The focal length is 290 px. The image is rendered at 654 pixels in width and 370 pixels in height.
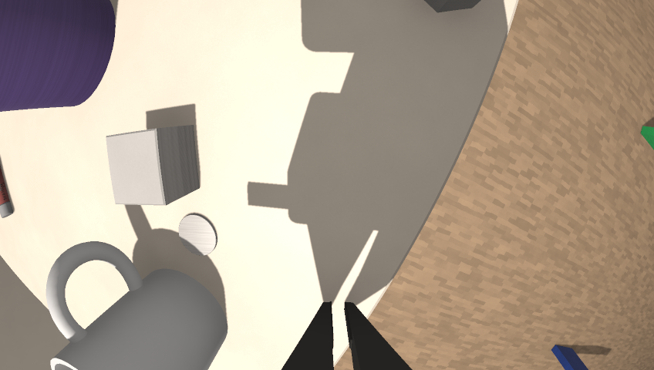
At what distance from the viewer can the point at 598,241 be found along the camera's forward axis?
2.528 feet

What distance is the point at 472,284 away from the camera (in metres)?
0.848

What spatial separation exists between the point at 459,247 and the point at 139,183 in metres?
0.884

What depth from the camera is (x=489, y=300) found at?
0.857 m

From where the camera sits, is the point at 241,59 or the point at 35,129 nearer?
the point at 241,59

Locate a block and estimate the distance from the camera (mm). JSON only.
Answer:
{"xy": [153, 165], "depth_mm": 105}

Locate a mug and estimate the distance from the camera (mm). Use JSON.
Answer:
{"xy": [139, 321], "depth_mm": 107}

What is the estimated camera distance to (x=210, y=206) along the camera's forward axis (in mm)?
142

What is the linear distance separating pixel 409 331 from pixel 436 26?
39.95 inches

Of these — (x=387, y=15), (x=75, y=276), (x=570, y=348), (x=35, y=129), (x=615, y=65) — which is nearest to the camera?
(x=387, y=15)

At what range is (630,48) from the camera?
0.590 metres

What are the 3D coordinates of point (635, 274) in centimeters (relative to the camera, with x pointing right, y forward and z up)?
(144.0, 78.0, -41.6)

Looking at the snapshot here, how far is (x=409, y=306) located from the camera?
0.884 m

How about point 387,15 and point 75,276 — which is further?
point 75,276

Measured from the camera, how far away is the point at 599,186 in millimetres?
727

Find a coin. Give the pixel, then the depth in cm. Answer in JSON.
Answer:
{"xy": [197, 234], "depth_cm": 14.4}

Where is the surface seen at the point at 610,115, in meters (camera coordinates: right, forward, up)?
(0.994, 0.667, 0.245)

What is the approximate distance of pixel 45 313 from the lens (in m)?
0.336

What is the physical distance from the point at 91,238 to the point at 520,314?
122.5 cm

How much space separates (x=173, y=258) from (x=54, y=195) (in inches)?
4.79
